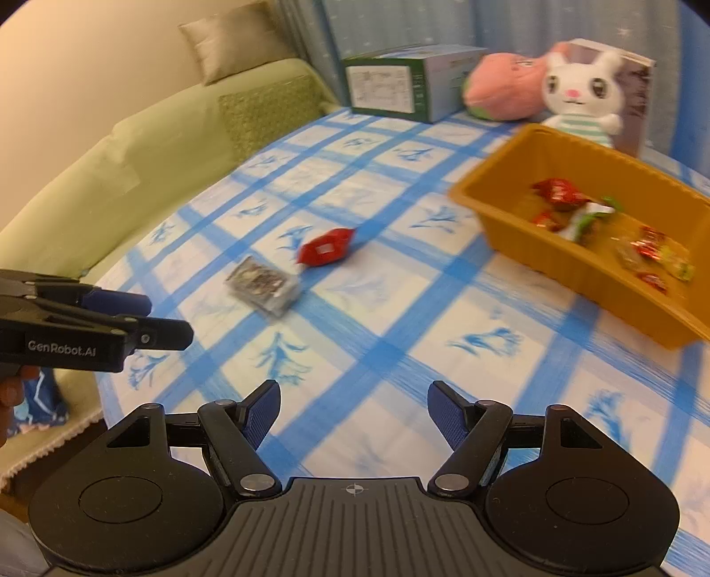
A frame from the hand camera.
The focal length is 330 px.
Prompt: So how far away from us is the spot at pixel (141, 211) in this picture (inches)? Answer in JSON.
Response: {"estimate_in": 47.3}

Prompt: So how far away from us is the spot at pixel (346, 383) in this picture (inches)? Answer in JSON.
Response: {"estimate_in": 9.7}

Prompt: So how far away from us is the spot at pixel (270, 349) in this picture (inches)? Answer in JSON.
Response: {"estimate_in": 11.0}

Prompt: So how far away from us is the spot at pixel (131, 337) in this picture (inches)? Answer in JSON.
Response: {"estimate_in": 5.7}

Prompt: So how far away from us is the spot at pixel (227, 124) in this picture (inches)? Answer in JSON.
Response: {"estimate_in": 45.7}

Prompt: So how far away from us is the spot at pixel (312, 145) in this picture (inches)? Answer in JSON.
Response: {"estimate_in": 21.5}

